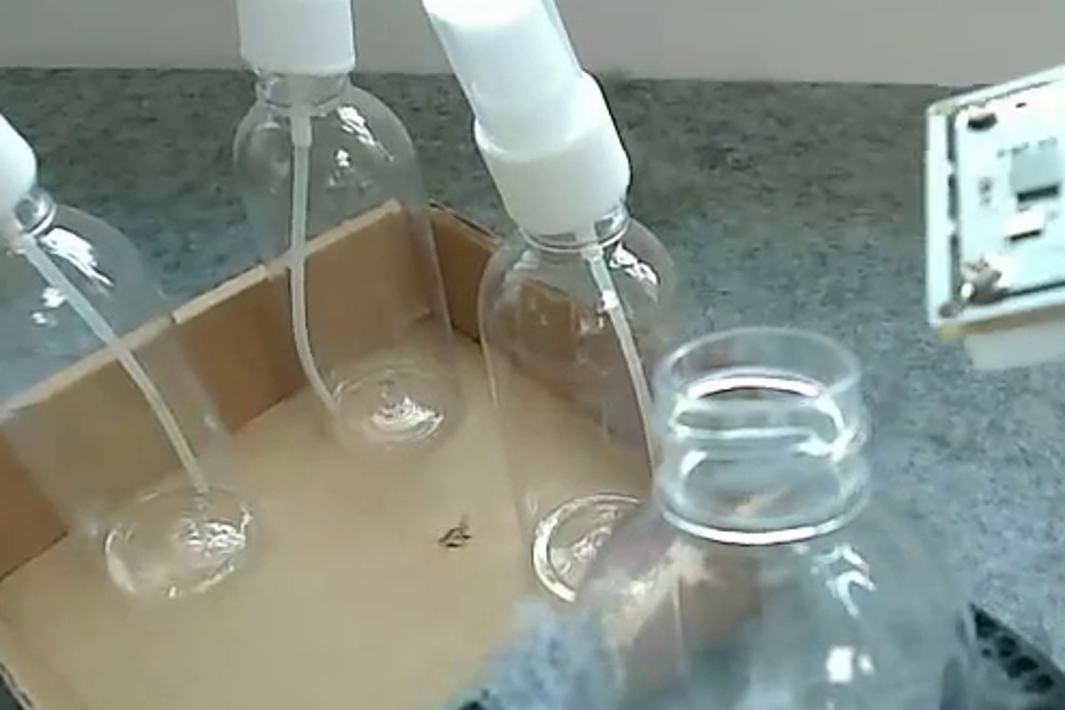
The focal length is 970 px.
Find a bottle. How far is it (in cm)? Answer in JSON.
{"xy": [325, 160], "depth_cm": 21.6}
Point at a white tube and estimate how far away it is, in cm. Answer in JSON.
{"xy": [13, 235], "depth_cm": 17.4}
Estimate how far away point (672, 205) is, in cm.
35.9
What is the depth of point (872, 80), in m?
0.418
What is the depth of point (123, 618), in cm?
24.1
